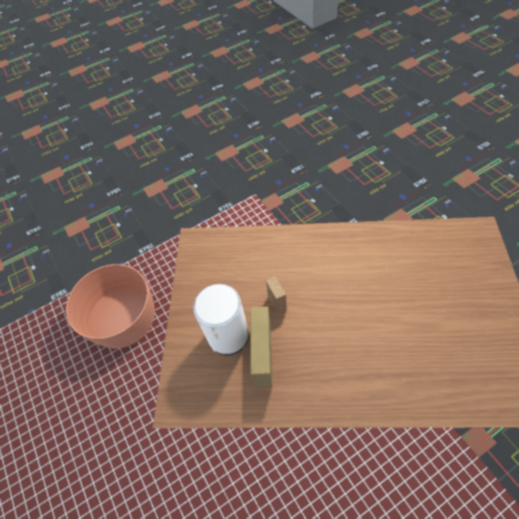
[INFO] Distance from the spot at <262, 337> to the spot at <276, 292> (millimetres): 80
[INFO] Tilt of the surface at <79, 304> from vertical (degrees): 7
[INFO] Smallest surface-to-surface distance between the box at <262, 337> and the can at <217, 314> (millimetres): 8
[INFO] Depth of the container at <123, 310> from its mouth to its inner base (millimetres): 62
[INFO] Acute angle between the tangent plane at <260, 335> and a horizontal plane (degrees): 0
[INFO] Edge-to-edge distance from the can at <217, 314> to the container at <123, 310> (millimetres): 92
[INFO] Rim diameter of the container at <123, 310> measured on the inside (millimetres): 127
